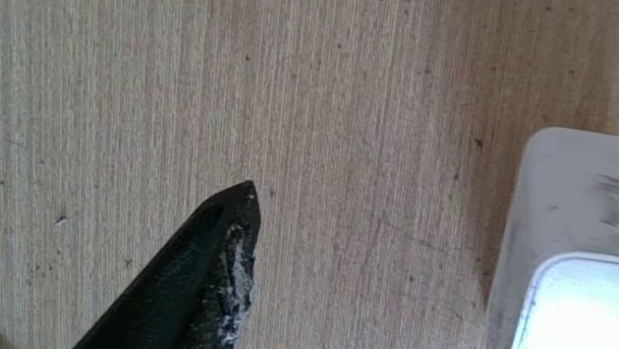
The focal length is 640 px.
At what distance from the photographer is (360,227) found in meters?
0.158

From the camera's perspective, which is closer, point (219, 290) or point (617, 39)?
point (219, 290)

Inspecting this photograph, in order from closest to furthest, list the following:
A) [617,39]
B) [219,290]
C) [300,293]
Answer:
[219,290] < [617,39] < [300,293]

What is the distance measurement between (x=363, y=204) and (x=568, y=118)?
0.052 meters

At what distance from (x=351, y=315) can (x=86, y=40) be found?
90mm

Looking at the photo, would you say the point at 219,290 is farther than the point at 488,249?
No

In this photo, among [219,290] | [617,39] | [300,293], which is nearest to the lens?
[219,290]

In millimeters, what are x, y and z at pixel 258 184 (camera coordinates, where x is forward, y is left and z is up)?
(161, 11, -3)

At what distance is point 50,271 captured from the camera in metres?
0.183

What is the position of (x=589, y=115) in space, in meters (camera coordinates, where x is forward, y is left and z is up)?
(0.137, -0.063, 0.014)

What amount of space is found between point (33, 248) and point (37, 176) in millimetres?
19

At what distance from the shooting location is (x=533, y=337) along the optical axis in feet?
0.282

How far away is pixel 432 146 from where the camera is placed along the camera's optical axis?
0.149 metres

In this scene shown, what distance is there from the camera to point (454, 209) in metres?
0.151

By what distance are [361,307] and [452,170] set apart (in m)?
0.043

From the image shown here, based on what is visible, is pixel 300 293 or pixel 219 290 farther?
pixel 300 293

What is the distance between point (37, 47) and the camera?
0.556 ft

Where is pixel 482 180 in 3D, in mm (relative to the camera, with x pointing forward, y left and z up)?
(147, -41, -1)

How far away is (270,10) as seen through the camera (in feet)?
0.500

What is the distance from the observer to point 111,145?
0.171m

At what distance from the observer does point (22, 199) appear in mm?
180

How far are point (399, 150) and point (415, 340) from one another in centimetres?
5.0

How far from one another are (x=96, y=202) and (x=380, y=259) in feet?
0.240
